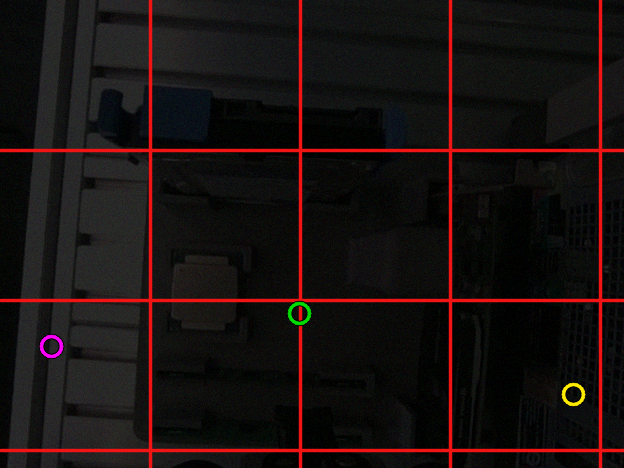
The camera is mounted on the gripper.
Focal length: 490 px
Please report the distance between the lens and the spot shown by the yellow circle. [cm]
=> 28.5
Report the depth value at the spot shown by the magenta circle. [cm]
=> 32.8
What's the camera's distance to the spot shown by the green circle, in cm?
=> 33.5
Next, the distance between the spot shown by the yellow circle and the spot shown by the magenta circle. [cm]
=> 33.6
